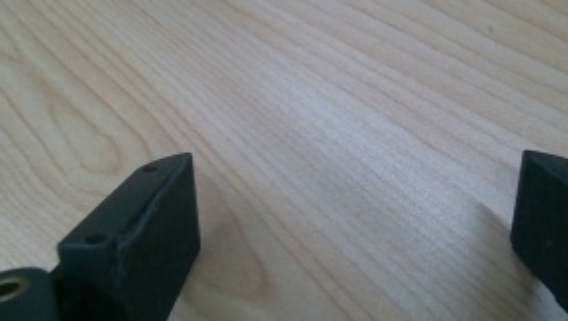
Query: Point (462, 23) is how far from the camera in millimetres?
Result: 131
Query: Point (290, 109) is how far from the camera in millimetres?
Result: 121
Query: Point (131, 289) is how far from the camera in millimetres?
Result: 64
Query: Point (422, 279) is how far from the camera in millimetres?
Result: 97
Query: Point (536, 43) is how far from the camera in millimetres?
Result: 126
Query: Point (133, 35) is how far from the camera in millimetres?
Result: 137
Query: Find the depth of point (342, 17). Give it in millimetres.
Result: 136
